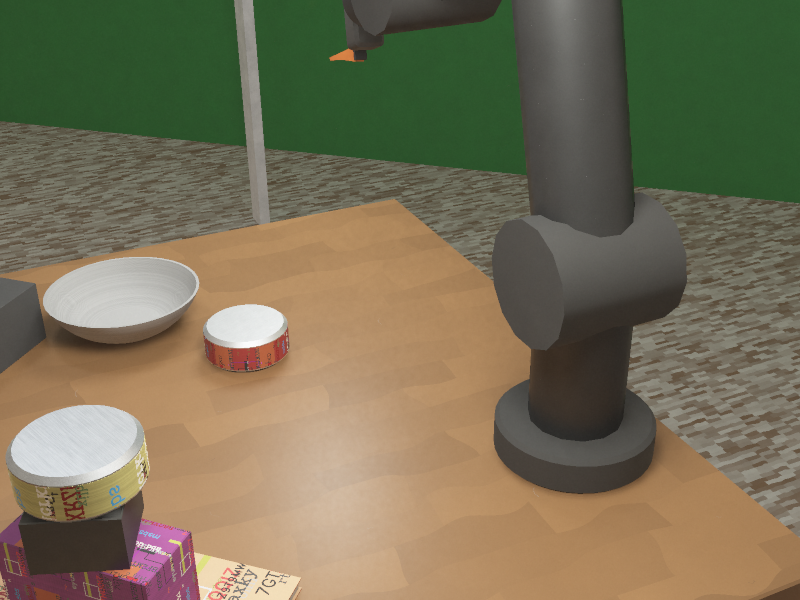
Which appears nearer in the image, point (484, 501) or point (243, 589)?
point (243, 589)

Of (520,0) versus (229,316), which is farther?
(229,316)

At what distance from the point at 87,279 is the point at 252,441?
337 mm

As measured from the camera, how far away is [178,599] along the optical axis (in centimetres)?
69.3

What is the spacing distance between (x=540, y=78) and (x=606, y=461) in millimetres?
311

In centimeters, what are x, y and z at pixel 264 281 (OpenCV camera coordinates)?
(-15.7, -2.1, 120.0)

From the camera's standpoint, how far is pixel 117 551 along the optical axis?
65.4 cm

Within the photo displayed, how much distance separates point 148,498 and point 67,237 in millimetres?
2891

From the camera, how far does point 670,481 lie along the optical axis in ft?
2.852

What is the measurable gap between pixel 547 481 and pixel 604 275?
188mm

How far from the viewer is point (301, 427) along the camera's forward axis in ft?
3.098

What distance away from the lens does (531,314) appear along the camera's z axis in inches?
31.97

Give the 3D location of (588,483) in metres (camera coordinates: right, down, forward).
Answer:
(0.154, 0.150, 0.847)

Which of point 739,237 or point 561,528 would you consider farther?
point 739,237

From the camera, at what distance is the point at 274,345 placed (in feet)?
3.361

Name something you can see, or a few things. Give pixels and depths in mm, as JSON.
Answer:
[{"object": "bowl", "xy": [122, 298], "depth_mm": 1150}]

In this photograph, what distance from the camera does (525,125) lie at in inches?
31.30

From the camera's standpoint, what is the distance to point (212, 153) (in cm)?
427.8
